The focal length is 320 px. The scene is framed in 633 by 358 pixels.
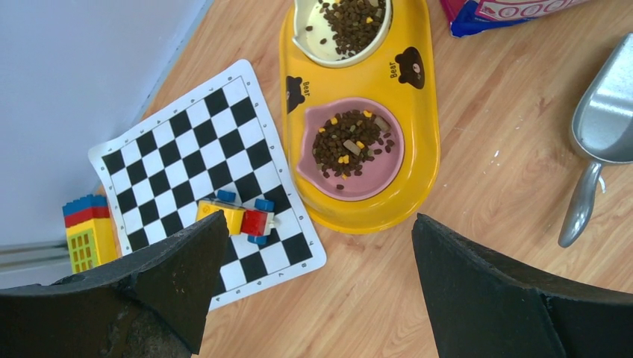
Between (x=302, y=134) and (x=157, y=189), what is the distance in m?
0.282

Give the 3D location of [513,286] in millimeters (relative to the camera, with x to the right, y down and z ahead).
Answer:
(44, 24, 73)

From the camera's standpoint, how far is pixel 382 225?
16.47 inches

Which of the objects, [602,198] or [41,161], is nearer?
[602,198]

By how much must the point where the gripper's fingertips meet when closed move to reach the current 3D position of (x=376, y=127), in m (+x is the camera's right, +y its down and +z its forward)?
(0.070, -0.087, 0.259)

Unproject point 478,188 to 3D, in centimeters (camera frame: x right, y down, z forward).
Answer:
(19.0, 0.7, 39.1)

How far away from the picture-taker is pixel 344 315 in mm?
428

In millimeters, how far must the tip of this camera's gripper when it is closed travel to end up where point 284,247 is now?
322

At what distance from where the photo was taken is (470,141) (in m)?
0.398

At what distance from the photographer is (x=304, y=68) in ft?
1.396

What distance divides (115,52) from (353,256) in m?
0.466

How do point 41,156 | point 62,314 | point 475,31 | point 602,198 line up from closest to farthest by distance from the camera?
point 62,314, point 602,198, point 475,31, point 41,156

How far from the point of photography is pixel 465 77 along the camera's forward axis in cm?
40.5

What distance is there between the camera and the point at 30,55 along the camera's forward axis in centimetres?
40.6

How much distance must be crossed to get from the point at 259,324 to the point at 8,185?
429 millimetres

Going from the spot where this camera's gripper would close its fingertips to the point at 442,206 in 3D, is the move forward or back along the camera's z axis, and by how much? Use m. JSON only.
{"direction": "forward", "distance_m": 0.253}

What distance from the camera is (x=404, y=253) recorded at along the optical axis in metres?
0.412

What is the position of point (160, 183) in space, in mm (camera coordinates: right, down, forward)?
(-267, 3, 530)

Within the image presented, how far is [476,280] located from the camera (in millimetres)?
89

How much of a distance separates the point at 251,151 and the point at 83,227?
0.318 meters

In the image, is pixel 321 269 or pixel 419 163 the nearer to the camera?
pixel 419 163

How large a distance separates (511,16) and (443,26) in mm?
86

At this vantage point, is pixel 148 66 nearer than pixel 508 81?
No

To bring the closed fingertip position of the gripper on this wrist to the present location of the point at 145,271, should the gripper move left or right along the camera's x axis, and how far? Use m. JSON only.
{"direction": "left", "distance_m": 0.043}

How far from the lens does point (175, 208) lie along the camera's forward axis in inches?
20.39

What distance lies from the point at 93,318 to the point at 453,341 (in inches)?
3.94

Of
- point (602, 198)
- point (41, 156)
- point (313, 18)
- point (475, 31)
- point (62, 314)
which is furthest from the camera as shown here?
point (41, 156)
